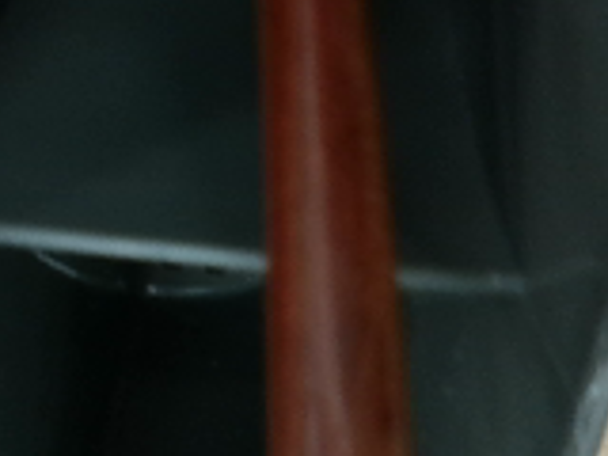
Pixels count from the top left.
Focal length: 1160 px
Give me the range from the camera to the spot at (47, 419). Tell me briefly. Relative to the camera, the spot at (47, 419) sits at a depth of 151 millimeters.
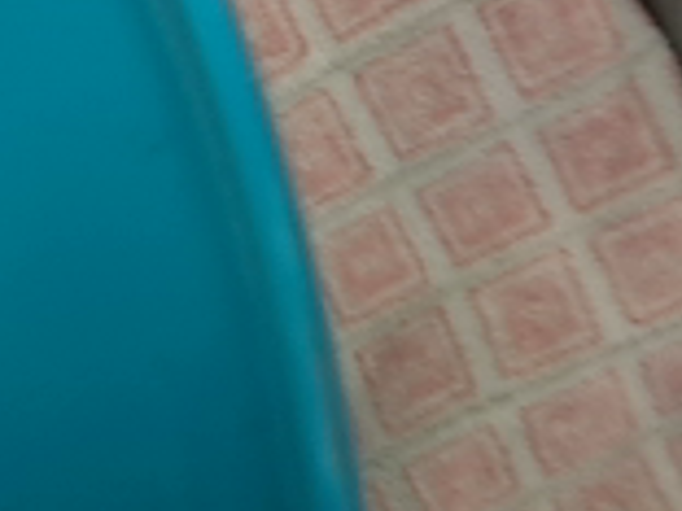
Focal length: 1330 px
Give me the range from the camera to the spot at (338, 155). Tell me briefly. Relative to the camera, the spot at (338, 155) sits at a depth of 225 millimeters.
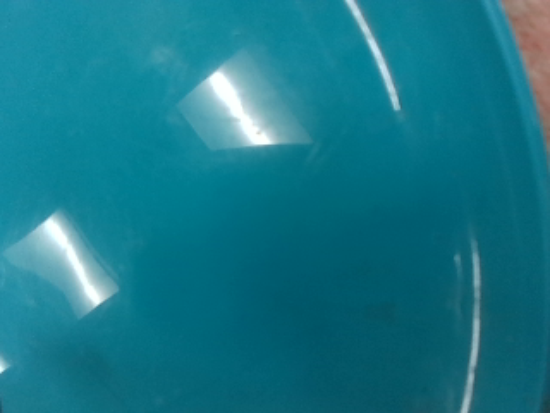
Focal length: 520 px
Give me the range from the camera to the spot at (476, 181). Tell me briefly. Relative to the camera, the spot at (476, 181) sits at a depth of 61 millimeters.
